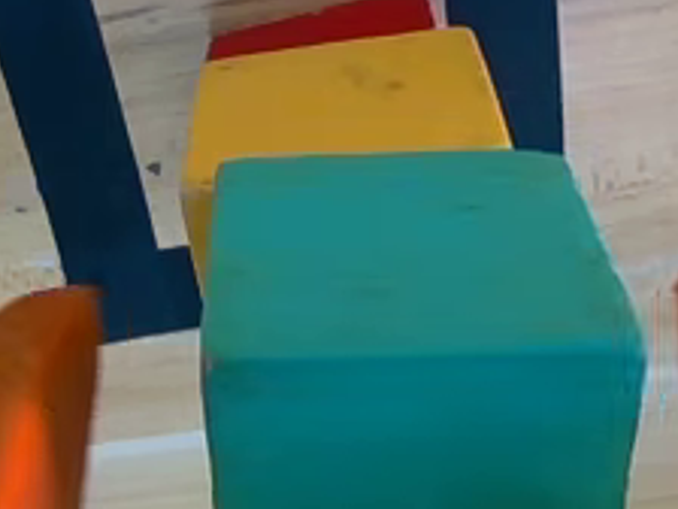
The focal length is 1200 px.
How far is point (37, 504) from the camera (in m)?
0.11
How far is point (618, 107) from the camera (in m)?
0.23
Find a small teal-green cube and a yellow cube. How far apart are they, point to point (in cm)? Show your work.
Small teal-green cube: pixel (419, 331), depth ≈ 10.6 cm
Yellow cube: pixel (376, 95), depth ≈ 16.7 cm
Gap in the image plane ≈ 2.9 cm
Depth gap = 16.7 - 10.6 = 6.1 cm
Total distance = √(gap in the image plane² + depth gap²) = √(2.9² + 6.1²) = 6.8 cm
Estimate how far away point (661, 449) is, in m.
0.27
